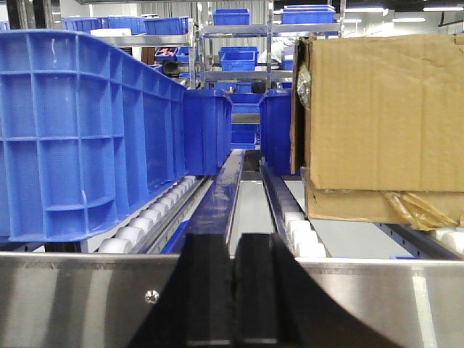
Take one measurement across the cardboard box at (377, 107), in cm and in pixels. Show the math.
Physical size ~ 18.7 cm
Edges: (377, 37), (377, 222)
Size in the image = 222 - 37 = 185 px
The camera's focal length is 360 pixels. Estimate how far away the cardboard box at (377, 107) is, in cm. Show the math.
Distance from the camera = focal length * physical size / size in the image = 360 * 18.7 / 185 = 36.4 cm
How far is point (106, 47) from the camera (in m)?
0.299
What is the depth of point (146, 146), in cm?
42.0
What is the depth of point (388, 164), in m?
0.358
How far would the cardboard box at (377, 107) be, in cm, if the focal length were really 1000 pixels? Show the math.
Distance from the camera = focal length * physical size / size in the image = 1000 * 18.7 / 185 = 101.1 cm
